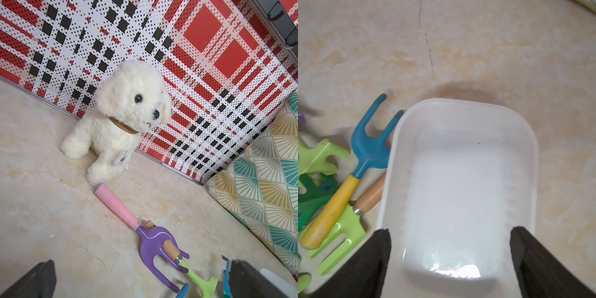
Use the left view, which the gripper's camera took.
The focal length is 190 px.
fingertips to the purple rake at (152, 245) along approach axis (millimeters): 175
the purple rake at (152, 245) sideways distance from gripper (millimeters; count right as positive): 21
